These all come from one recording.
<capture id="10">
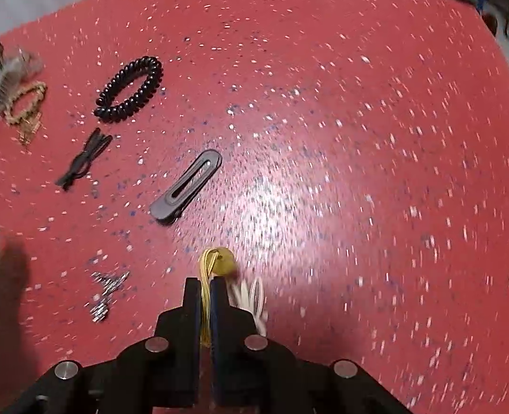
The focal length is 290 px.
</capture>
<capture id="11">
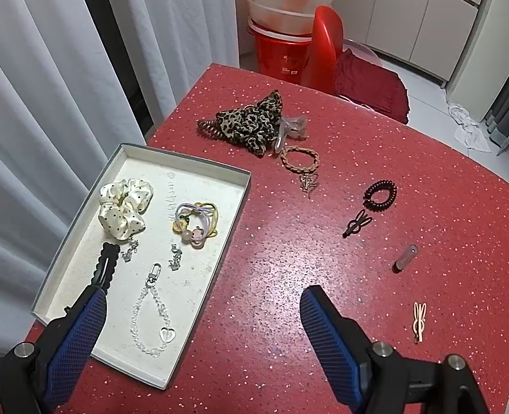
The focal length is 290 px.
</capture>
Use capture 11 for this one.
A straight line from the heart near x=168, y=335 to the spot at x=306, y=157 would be thirty-two centimetres long.
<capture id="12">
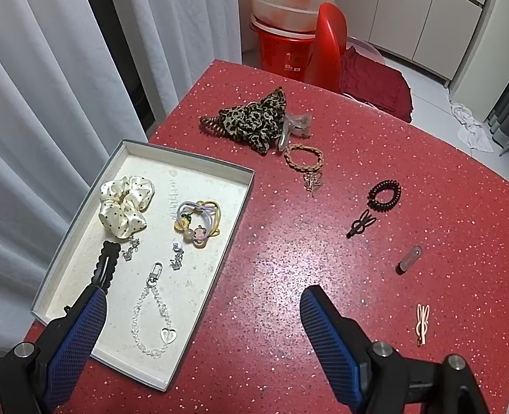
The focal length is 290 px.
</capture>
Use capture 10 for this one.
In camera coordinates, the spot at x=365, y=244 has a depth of seventeen centimetres.
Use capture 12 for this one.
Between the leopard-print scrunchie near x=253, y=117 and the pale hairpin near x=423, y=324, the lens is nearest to the pale hairpin.
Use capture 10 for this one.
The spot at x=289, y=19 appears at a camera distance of twenty-two centimetres.
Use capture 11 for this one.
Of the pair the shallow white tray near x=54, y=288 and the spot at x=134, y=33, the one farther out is the spot at x=134, y=33.
